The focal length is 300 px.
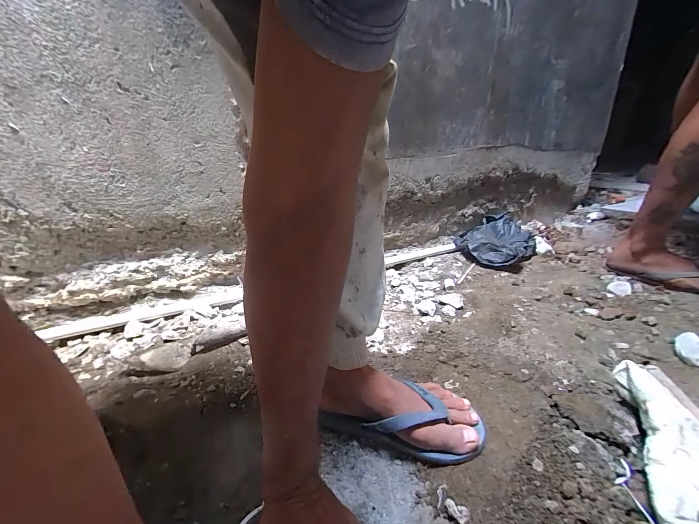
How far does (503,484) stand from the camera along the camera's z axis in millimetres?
348

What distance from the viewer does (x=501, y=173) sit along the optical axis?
3.732 ft

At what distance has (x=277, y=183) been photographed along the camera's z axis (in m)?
0.206

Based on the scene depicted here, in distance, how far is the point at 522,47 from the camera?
0.991 meters

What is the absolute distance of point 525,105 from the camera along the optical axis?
3.691 feet

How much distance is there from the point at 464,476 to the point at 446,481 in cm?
2.3

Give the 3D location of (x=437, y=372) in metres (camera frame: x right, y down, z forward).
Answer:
(0.152, 0.192, 0.519)

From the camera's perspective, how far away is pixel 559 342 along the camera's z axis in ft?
2.023

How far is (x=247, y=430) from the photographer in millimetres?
467

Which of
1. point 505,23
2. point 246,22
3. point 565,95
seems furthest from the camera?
point 565,95

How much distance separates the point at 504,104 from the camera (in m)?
1.071

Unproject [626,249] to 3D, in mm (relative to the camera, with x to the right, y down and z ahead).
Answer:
(951, -44, 1029)

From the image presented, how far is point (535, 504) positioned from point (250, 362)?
47.7 cm

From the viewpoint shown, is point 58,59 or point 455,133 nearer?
point 58,59

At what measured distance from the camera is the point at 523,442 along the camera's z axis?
393 millimetres

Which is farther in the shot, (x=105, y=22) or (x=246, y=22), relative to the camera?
(x=105, y=22)

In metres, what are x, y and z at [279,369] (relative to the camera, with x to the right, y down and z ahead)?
(-0.058, 0.088, 0.246)

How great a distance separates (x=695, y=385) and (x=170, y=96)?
3.734ft

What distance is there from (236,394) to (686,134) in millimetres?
1305

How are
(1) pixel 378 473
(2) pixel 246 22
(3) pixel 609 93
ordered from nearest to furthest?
(2) pixel 246 22 → (1) pixel 378 473 → (3) pixel 609 93

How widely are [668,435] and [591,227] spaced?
4.396 feet

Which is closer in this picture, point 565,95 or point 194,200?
point 194,200

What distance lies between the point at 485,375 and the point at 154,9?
3.099ft
